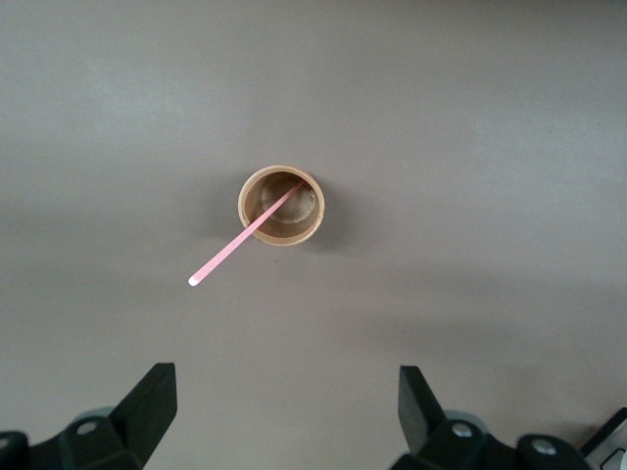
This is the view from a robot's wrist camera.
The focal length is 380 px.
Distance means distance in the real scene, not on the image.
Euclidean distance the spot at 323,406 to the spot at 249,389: 11.0 cm
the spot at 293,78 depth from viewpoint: 46.8 cm
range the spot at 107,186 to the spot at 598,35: 64.2 cm
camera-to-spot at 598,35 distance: 45.8 cm
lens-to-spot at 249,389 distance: 54.0 cm
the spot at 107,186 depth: 49.2 cm
